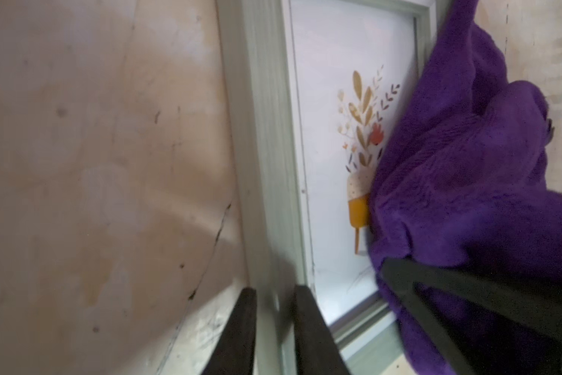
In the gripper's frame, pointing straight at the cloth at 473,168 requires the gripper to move up.
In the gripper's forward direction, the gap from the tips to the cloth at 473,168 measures 2 in.
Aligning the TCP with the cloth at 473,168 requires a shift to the right.
